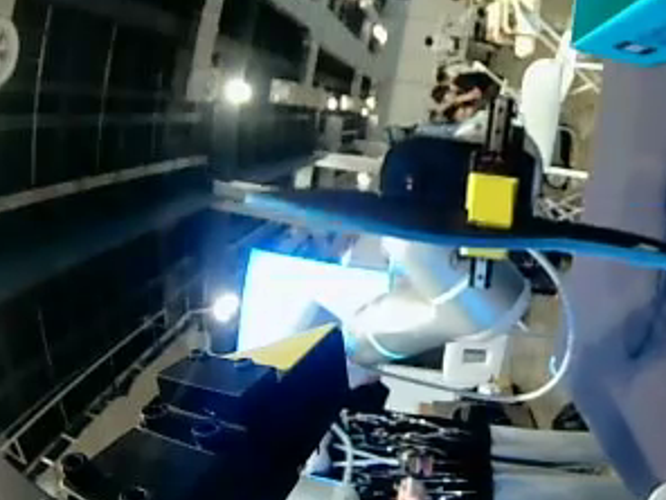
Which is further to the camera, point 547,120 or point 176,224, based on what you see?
point 176,224

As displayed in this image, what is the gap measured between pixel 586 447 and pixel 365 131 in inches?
239.19

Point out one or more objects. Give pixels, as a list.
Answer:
- thin blue strip (509, 235)

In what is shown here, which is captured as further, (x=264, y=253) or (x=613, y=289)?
(x=264, y=253)

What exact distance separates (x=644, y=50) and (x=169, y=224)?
19.609 feet

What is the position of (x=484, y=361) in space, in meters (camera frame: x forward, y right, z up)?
(4.528, 1.451, -1.151)

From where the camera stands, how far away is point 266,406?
0.09 meters

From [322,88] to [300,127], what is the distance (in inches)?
27.42

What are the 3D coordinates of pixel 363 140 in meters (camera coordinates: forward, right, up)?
(7.081, 0.439, 1.639)

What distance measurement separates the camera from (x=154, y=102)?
525.6 centimetres

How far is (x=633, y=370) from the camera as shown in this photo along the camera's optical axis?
59.0cm

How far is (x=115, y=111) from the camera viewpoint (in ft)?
15.63

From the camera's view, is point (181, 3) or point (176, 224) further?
point (176, 224)

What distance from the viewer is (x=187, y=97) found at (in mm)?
5754

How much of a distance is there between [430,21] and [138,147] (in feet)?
14.68

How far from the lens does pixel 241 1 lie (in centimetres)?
589.7

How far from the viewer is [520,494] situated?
1.56 m

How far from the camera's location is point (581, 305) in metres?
0.85
